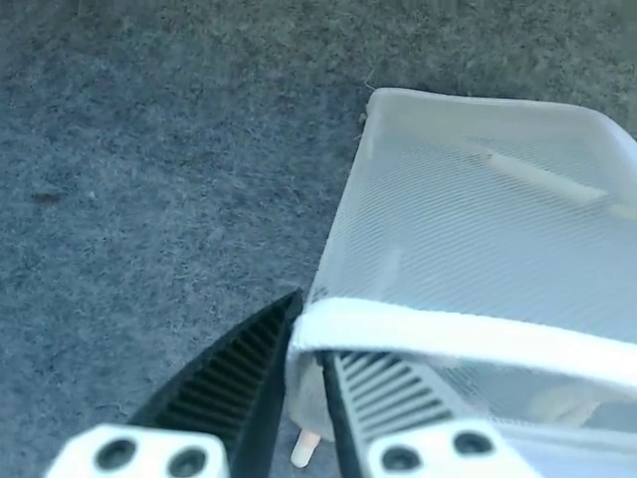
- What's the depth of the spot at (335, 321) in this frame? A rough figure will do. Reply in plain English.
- Maybe 0.11 meters.
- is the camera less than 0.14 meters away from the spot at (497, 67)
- No.
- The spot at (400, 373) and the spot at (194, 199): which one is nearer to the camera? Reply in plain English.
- The spot at (400, 373), I think.
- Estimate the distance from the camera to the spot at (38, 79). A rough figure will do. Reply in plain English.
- Close to 0.29 meters.
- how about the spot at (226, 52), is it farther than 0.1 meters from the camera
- Yes.
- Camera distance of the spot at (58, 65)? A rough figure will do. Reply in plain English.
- 0.29 meters or so.
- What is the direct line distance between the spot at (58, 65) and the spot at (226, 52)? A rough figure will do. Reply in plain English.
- Straight line: 0.11 meters.
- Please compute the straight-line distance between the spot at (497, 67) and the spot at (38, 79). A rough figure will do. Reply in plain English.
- approx 0.29 meters
